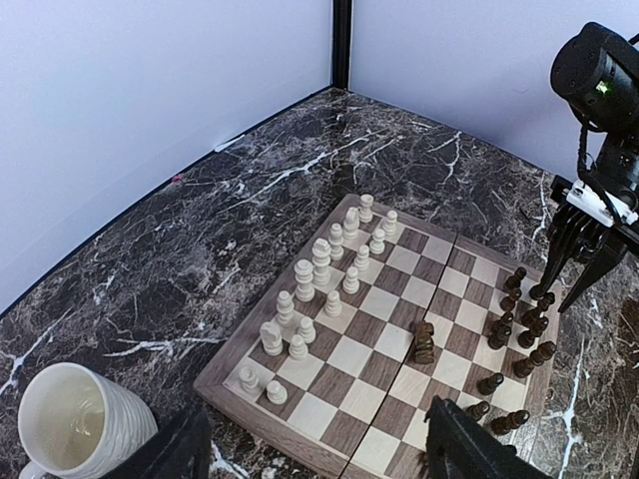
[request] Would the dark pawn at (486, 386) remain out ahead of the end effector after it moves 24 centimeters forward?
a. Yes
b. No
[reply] b. No
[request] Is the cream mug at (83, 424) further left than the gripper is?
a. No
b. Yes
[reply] b. Yes
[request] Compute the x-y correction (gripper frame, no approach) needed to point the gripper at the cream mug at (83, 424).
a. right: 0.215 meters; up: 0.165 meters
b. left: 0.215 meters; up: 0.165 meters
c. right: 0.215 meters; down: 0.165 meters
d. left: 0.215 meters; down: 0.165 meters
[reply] d. left: 0.215 meters; down: 0.165 meters
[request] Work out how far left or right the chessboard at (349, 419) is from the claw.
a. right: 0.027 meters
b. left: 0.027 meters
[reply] a. right: 0.027 meters
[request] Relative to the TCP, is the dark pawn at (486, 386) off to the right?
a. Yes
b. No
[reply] a. Yes
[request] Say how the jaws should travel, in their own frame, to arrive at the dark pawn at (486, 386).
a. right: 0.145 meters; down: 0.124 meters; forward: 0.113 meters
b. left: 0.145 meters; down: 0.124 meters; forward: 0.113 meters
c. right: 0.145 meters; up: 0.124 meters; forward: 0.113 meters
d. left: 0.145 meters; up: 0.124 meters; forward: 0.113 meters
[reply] a. right: 0.145 meters; down: 0.124 meters; forward: 0.113 meters
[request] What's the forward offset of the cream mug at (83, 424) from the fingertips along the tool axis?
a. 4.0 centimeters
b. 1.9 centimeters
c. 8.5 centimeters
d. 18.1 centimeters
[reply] c. 8.5 centimeters
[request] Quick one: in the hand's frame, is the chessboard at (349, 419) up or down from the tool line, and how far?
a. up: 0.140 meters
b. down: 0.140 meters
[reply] b. down: 0.140 meters
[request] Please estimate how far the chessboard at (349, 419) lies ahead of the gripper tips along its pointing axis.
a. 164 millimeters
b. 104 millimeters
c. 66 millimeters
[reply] b. 104 millimeters
